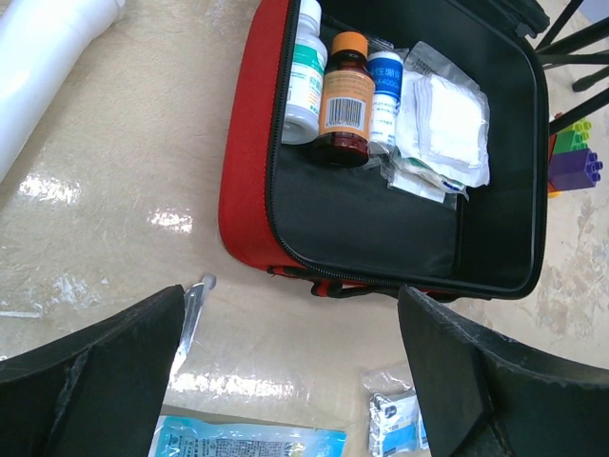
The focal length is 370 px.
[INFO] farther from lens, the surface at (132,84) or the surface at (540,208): surface at (540,208)
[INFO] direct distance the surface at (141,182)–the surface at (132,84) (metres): 0.065
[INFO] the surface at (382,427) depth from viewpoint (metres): 0.306
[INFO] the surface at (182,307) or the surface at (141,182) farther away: surface at (141,182)
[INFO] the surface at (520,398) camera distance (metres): 0.065
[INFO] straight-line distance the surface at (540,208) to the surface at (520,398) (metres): 0.297
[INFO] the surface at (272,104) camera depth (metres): 0.197
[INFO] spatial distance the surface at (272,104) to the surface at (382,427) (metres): 0.267
